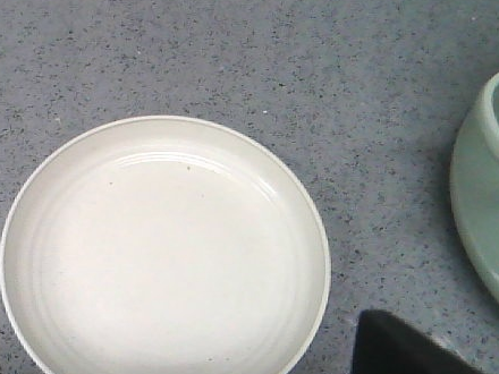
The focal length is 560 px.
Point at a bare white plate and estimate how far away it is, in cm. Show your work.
Position in the image: (166, 262)
Edges: (0, 279), (329, 257)
Size in pixels = sqrt((329 - 0)**2 + (279 - 257)**2) = 330 px
Physical size ~ 19.0 cm
Depth = focal length * physical size / size in pixels = 560 * 19.0 / 330 = 32.2 cm
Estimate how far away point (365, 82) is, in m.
0.44
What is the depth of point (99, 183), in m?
0.37
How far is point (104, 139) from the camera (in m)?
0.37
